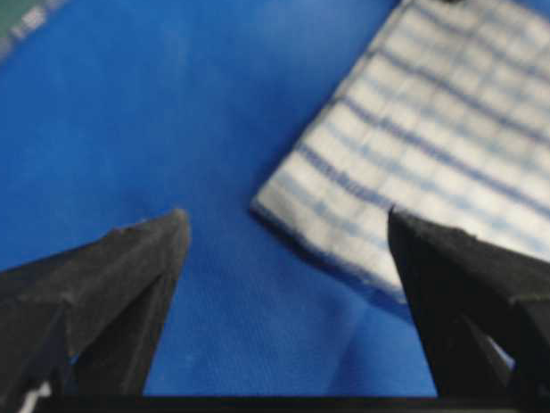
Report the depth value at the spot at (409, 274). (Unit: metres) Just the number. 0.144
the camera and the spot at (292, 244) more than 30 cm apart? no
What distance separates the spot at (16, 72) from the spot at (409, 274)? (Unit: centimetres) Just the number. 16.0
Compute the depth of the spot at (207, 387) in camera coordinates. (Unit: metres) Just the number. 0.171
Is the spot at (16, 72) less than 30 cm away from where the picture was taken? yes
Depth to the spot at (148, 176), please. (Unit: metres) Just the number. 0.196
